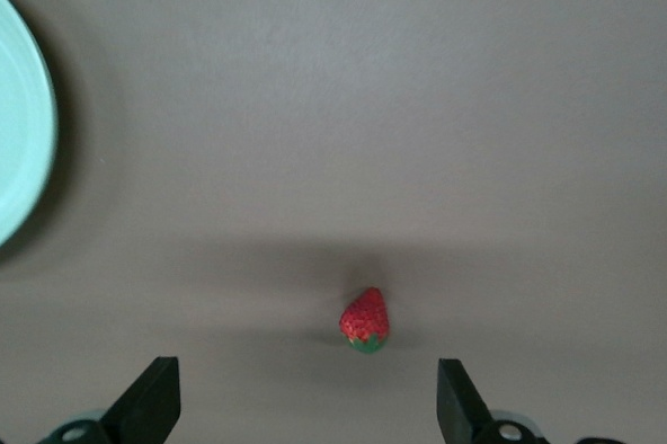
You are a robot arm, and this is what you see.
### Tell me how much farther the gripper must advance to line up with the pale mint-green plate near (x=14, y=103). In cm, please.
9.9 centimetres.

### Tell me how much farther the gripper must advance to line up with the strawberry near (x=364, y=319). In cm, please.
8.5 centimetres.

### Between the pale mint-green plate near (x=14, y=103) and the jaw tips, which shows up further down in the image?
The jaw tips.

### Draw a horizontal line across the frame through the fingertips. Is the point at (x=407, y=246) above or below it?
Above.

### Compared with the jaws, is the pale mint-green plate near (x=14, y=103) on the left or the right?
Left.

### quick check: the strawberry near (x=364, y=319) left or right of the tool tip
Right.

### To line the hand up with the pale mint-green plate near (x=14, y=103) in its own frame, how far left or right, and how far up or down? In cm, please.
17.9 centimetres left, 11.3 centimetres up.

